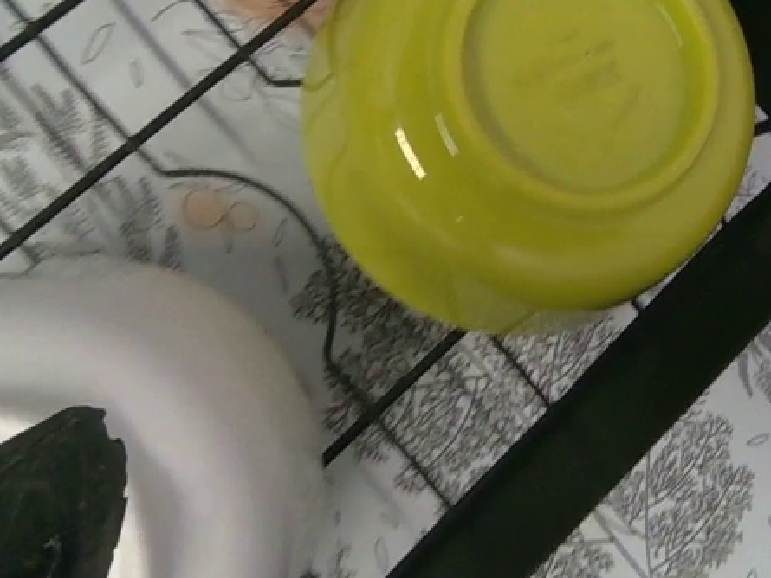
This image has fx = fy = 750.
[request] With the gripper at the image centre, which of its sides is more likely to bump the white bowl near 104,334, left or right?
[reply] Left
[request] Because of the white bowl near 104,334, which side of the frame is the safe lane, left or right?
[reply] Right
